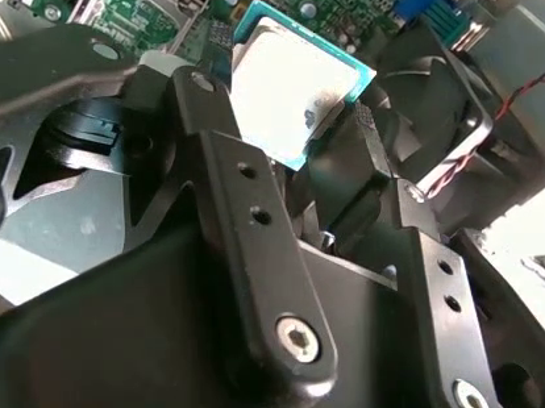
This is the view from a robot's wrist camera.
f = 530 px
From where the picture was taken, the point at <506, 316> is about 5 inches away.
The distance from the camera to the point at <479, 388> is 3 inches.
The distance separating the point at <175, 271> and the point at <479, 388> is roughly 2 inches.
The estimated depth of the point at <475, 375> from the camera is 3 inches.
The vector from the point at <16, 3> to the point at <506, 316> has a length of 10 inches.
In camera coordinates, the point at <233, 274> has a depth of 3 inches.
From the lens, the point at <16, 3> is about 10 inches away.
